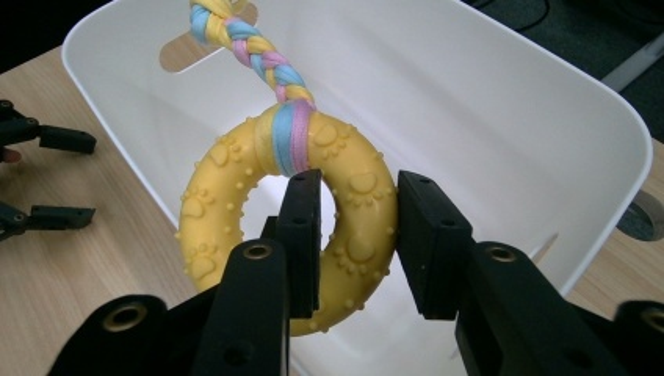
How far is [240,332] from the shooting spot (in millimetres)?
51

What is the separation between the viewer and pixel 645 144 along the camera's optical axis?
0.464ft

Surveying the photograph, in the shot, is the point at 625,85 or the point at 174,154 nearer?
the point at 174,154

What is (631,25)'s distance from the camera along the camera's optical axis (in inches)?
51.38

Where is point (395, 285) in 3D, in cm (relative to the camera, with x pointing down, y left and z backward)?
(7.4, -4.8, -25.8)

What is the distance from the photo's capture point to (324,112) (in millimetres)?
330

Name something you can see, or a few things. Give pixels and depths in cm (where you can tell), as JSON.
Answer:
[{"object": "yellow ring toy", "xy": [360, 229]}, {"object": "white bin", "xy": [548, 101], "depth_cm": 17.9}]

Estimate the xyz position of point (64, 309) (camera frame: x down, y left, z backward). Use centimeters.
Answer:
(9.3, 20.4, -25.8)

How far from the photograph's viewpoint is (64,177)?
0.313 m

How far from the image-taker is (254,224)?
28.3 cm

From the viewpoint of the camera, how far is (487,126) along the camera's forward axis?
0.720 feet

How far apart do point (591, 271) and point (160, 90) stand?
0.354 meters

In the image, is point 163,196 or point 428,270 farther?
point 163,196

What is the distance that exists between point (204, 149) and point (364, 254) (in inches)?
9.86

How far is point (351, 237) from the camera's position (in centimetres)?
9.4

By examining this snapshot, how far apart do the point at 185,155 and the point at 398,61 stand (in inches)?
7.46

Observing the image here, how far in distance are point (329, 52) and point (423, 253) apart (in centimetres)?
25.3
